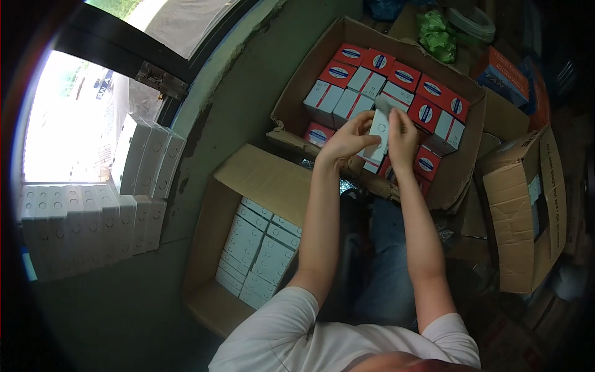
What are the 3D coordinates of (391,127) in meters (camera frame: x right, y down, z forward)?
(0.149, -0.113, 0.306)

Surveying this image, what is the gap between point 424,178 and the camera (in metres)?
0.734

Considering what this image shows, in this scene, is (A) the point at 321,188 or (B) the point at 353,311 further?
(B) the point at 353,311

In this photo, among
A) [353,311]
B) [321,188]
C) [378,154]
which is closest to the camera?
[321,188]

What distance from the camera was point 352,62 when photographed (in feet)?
2.050

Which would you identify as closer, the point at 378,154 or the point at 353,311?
the point at 378,154

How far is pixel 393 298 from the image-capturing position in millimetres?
350

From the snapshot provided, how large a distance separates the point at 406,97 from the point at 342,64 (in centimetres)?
28.3

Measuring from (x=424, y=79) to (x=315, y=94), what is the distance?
0.458m

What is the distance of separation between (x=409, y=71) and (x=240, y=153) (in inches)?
27.82

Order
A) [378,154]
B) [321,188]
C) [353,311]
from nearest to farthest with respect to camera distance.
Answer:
[321,188]
[378,154]
[353,311]

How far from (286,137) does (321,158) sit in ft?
0.815

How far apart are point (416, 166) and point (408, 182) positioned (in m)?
0.513

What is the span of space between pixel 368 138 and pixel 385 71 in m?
0.504

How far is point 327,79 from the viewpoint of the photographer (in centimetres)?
65.0

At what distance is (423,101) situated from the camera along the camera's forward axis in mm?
570

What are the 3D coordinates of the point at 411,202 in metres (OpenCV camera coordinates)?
(0.190, 0.022, 0.312)

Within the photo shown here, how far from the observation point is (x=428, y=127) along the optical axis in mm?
569

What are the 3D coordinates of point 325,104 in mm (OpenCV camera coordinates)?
(67, -319, 651)

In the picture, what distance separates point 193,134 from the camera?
32.5 cm

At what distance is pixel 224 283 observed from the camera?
2.197ft

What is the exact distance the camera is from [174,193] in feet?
1.134
